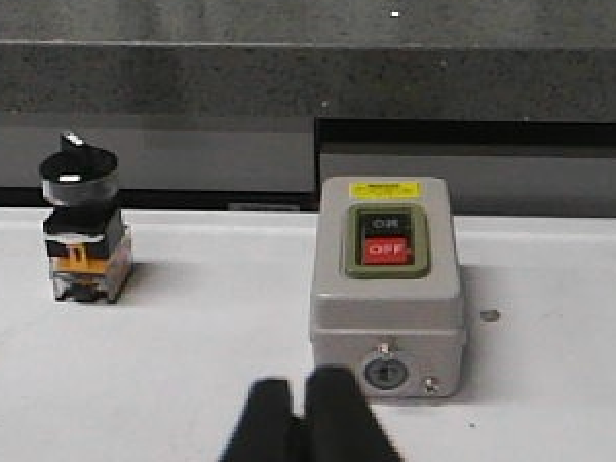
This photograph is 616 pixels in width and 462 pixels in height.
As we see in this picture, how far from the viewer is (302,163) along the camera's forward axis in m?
0.528

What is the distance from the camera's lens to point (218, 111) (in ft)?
1.652

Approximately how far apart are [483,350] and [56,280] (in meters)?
0.192

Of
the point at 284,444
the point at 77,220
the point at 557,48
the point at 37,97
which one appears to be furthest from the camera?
the point at 37,97

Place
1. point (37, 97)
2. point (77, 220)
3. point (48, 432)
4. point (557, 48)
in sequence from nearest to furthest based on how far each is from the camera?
1. point (48, 432)
2. point (77, 220)
3. point (557, 48)
4. point (37, 97)

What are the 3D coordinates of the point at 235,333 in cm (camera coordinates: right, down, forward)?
(-3.2, 4.5, 44.3)

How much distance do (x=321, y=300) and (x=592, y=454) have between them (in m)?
0.112

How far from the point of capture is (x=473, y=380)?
1.345ft

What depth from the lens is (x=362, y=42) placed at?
48.8 centimetres

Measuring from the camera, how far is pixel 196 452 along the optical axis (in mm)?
379

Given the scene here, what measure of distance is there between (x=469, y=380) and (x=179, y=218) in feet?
0.632

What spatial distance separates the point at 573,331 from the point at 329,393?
34.9 centimetres

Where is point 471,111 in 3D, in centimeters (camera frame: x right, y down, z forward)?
(8.0, -5.8, 49.2)

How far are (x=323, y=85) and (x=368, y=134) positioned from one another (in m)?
0.042

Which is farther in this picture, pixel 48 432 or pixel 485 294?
pixel 485 294

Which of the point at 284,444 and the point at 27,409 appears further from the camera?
the point at 27,409

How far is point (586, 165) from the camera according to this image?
1.693ft

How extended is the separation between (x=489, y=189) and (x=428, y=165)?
35 mm

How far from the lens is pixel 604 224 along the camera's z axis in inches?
20.41

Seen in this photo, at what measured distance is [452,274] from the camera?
1.269ft

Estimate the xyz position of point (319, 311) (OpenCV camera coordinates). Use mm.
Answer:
(4, 30, 380)

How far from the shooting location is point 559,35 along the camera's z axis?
489 millimetres

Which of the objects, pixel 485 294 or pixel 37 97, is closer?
pixel 485 294
